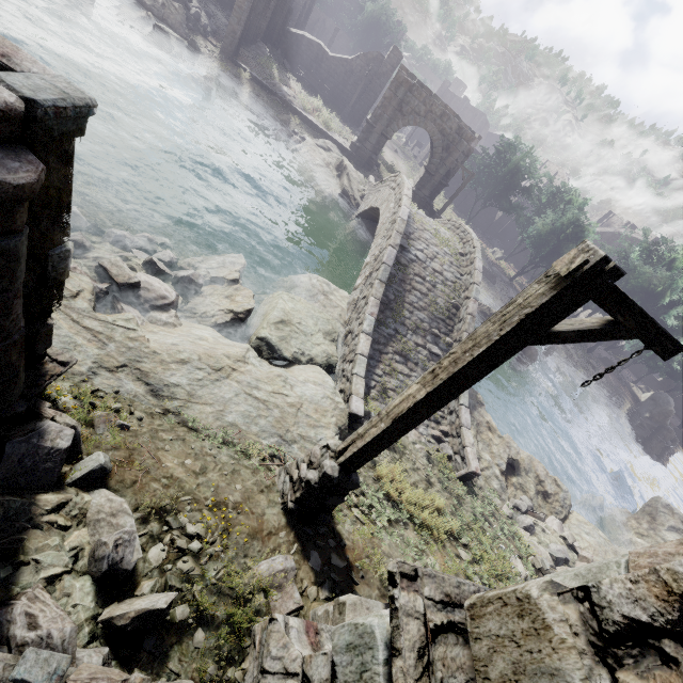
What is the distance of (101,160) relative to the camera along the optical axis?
1111 centimetres

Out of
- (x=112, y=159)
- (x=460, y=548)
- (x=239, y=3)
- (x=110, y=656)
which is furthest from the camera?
(x=239, y=3)

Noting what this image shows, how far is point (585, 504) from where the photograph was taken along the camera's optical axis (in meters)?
16.0

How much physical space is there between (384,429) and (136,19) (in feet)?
87.4

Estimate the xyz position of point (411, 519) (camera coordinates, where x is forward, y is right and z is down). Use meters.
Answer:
(6.63, 1.36, 3.45)

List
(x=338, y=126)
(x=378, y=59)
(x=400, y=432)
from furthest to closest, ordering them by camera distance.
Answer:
(x=378, y=59) → (x=338, y=126) → (x=400, y=432)

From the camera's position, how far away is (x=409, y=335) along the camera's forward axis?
1138 cm

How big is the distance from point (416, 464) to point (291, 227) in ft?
42.6

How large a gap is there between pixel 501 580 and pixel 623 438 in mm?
34905

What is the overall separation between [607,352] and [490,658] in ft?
206

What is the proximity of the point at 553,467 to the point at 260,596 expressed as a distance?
1972 centimetres

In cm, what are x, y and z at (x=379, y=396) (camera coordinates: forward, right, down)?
(954, 106, 154)

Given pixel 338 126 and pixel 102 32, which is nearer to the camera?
pixel 102 32

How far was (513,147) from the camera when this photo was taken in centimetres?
3197

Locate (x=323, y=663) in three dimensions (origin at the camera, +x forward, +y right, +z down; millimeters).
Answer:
(2645, -136, 2492)

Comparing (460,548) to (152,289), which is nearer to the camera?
(460,548)

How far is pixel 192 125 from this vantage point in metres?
17.8

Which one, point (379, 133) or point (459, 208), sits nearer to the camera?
point (379, 133)

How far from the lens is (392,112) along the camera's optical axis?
79.2ft

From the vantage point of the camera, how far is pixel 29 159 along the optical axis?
2.08 m

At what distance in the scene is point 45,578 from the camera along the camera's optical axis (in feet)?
8.71

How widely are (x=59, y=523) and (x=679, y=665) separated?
4.10 m

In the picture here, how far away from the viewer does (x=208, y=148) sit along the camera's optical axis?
17.3 m
